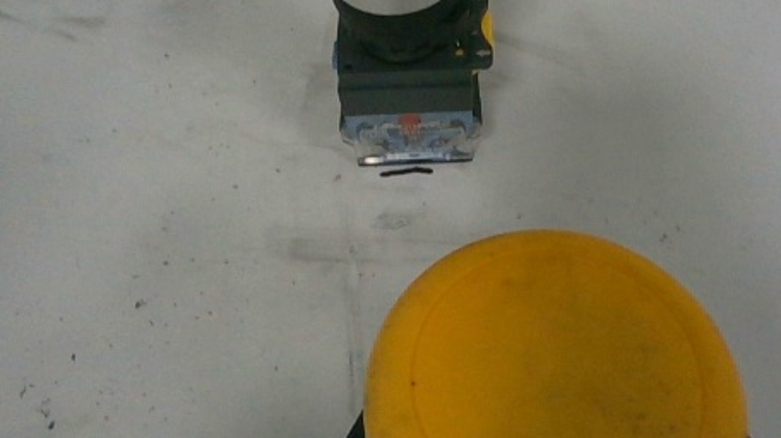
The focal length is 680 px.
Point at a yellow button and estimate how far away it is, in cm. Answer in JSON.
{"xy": [554, 416], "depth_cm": 6.4}
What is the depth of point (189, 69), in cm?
20.7
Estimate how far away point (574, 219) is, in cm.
18.0
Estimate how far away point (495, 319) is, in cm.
7.0
